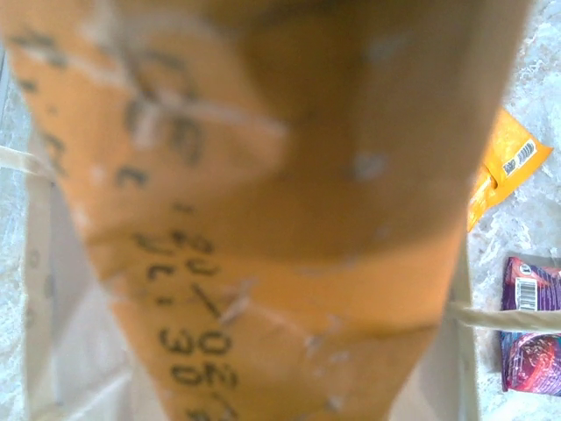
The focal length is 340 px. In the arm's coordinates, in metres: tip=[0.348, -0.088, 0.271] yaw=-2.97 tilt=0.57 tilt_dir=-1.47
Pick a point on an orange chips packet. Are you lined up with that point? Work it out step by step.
Orange chips packet: at (514, 153)
Spot straight below the gripper: (272, 266)
Error right in the picture: about 0.255 m
Error up in the picture: about 0.115 m
Picture right, in the arm's axes = (cos(yaw), sin(yaw)) = (cos(-2.97), sin(-2.97)) = (-0.985, -0.171)
Picture up, in the arm's axes = (-sin(yaw), cos(yaw)) = (0.171, -0.985)
Move = error right * picture right + error up * picture up = 0.255 * (-0.985, -0.171) + 0.115 * (0.171, -0.985) = (-0.232, -0.157) m
New position = tip + move = (0.348, -0.088) + (-0.232, -0.157) = (0.116, -0.245) m
Distance to move = sqrt((-0.232)^2 + (-0.157)^2) = 0.280 m
Lined up (within 0.02 m)? 0.280 >= 0.02, so no
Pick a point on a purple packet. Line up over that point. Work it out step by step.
Purple packet: at (530, 287)
Spot straight below the gripper: (272, 266)
Error right in the picture: about 0.256 m
Error up in the picture: about -0.023 m
Picture right, in the arm's axes = (cos(yaw), sin(yaw)) = (cos(-2.97), sin(-2.97)) = (-0.985, -0.171)
Picture up, in the arm's axes = (-sin(yaw), cos(yaw)) = (0.171, -0.985)
Move = error right * picture right + error up * picture up = 0.256 * (-0.985, -0.171) + (-0.023) * (0.171, -0.985) = (-0.256, -0.021) m
New position = tip + move = (0.348, -0.088) + (-0.256, -0.021) = (0.092, -0.109) m
Distance to move = sqrt((-0.256)^2 + (-0.021)^2) = 0.257 m
Already lined up (within 0.02 m)? 0.257 >= 0.02, so no
